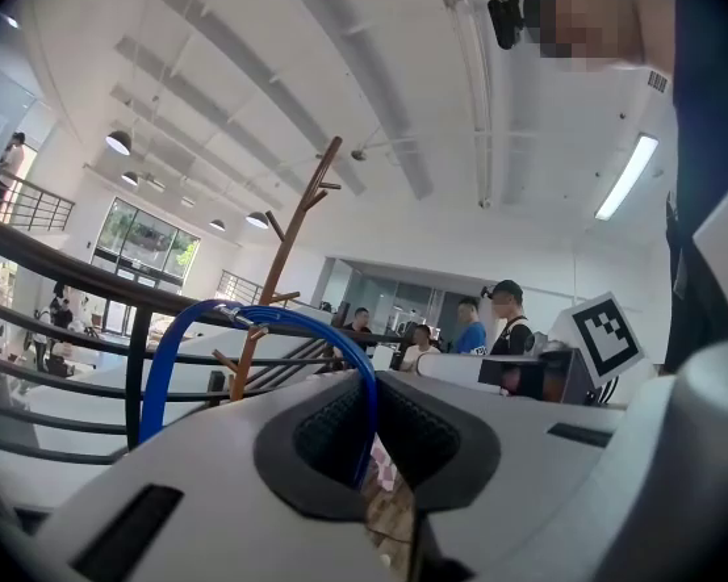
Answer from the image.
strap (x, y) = column 187, row 323
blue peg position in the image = Not visible.
